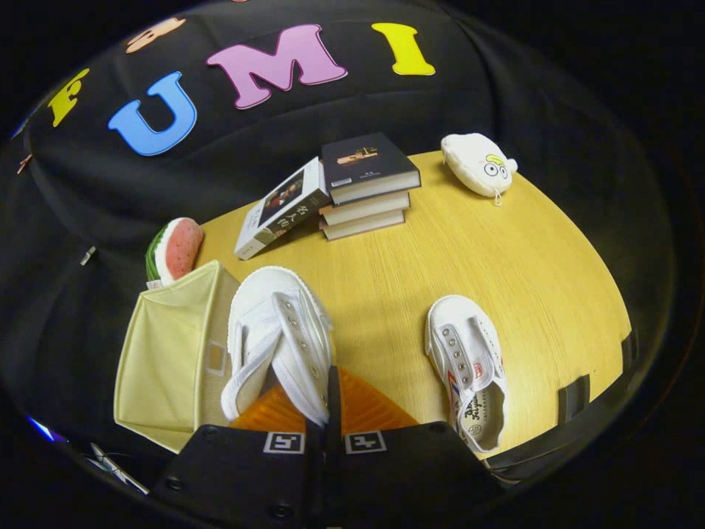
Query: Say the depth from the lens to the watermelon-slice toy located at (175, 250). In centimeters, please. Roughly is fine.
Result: 50 centimeters from the camera.
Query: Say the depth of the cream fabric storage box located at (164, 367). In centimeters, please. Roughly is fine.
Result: 27 centimeters from the camera.
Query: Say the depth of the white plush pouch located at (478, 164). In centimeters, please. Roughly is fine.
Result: 41 centimeters from the camera.
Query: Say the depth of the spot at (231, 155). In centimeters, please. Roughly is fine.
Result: 63 centimeters from the camera.
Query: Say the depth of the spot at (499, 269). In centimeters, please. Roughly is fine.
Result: 35 centimeters from the camera.
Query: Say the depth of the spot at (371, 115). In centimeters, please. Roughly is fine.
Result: 64 centimeters from the camera.
